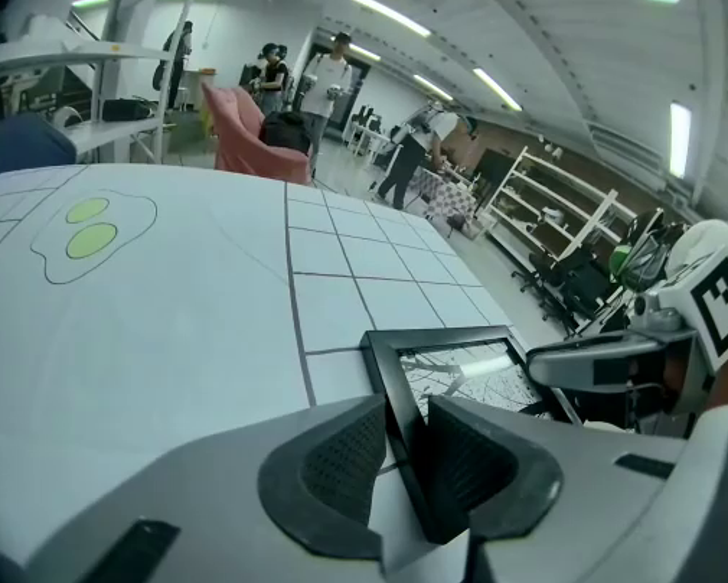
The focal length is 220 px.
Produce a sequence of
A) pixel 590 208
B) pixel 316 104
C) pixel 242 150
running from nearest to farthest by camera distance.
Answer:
pixel 242 150
pixel 316 104
pixel 590 208

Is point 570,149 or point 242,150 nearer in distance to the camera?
point 242,150

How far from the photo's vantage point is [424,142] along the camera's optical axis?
212.9 centimetres

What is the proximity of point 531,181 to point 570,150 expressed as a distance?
105.0cm

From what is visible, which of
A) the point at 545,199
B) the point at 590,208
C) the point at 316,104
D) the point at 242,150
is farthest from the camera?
the point at 545,199

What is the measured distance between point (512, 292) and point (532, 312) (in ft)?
1.27

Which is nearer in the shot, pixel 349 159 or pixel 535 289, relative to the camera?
pixel 535 289

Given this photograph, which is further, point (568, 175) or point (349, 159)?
point (349, 159)

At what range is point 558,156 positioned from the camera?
263.8 centimetres

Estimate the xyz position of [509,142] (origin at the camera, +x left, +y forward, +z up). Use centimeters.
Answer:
(-302.8, 350.9, 331.2)

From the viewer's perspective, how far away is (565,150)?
101.65 inches

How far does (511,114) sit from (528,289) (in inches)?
162.56

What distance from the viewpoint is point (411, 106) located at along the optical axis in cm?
447.3

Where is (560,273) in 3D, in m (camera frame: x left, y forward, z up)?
(-2.759, 2.338, 0.267)

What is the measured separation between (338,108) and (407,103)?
220.0 centimetres

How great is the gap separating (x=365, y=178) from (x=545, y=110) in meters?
3.68

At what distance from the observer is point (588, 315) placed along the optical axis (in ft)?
6.53

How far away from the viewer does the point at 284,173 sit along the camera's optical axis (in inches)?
45.68

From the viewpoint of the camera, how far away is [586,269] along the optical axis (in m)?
2.07

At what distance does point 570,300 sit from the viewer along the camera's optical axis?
2.19 metres

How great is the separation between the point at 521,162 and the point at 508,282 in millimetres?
2800

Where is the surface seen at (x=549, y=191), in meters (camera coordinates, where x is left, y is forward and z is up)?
(-3.168, 2.754, 1.801)

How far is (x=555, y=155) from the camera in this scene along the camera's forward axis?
264.3 cm
